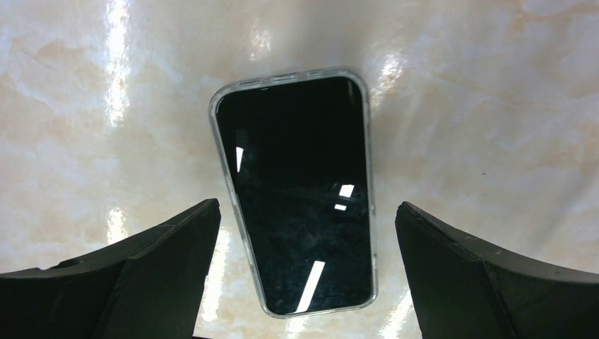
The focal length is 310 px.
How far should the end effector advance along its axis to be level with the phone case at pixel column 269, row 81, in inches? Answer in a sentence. The along-axis distance from the fingertips to the phone case at pixel column 269, row 81 works out to 1.8 inches.
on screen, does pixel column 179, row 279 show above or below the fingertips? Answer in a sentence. Pixel column 179, row 279 appears below the fingertips in the photo.
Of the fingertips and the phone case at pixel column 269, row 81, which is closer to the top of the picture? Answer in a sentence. The phone case at pixel column 269, row 81 is nearer the top of the picture than the fingertips.
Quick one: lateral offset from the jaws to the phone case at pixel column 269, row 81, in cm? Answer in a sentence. To be in line with the phone case at pixel column 269, row 81, the fingertips should slide 1.7 centimetres left.
